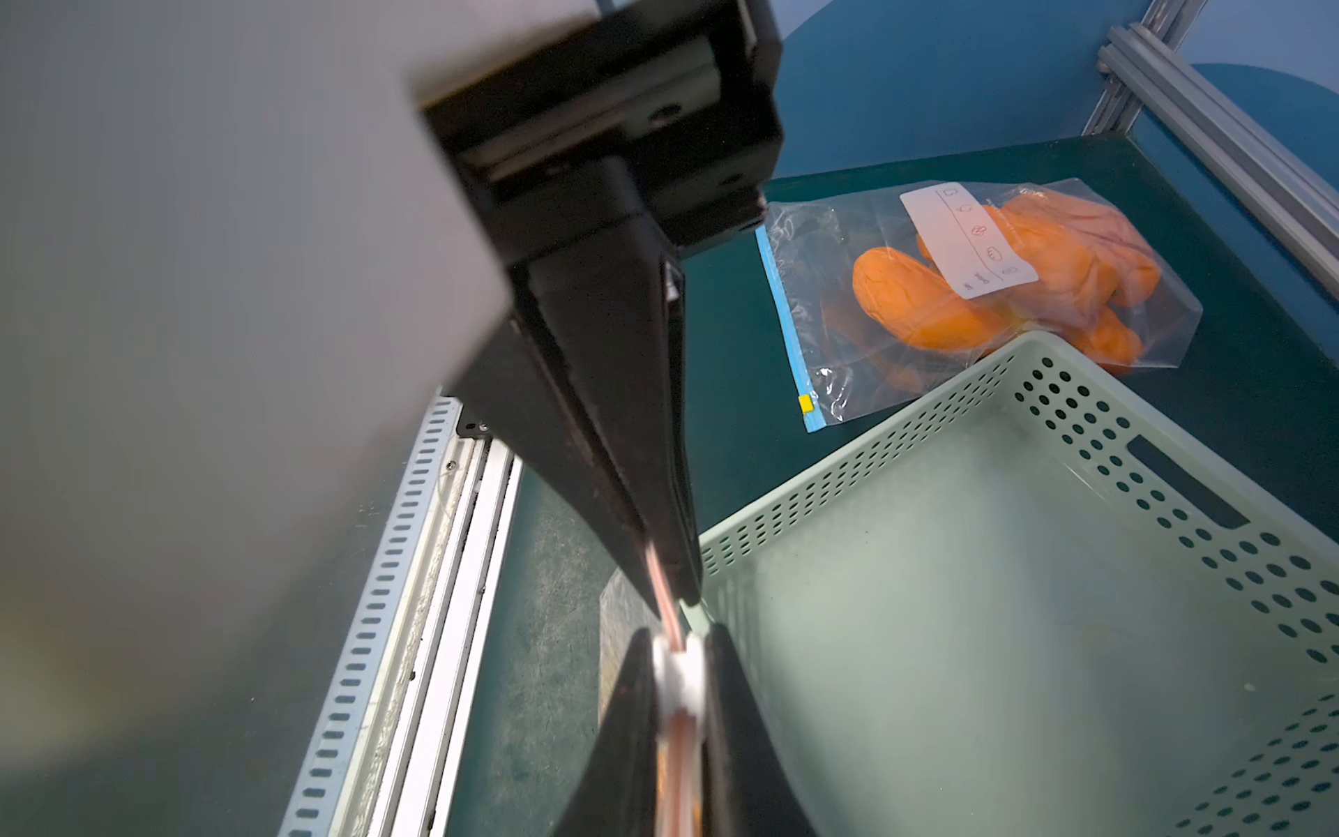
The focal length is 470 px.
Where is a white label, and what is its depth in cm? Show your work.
Pixel: (978, 263)
Opposite edges: (936, 265), (992, 218)
Size in pixels = √((992 − 936)² + (265 − 218)²) = 73 px
Physical size ≈ 6.4 cm
Distance = focal length × physical size ÷ size in pixels = 470 × 6.4 ÷ 73 = 41.2 cm
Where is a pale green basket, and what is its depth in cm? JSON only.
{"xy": [1029, 612], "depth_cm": 33.5}
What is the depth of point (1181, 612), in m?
0.32
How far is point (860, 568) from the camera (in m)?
0.37
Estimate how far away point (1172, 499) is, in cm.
33.1
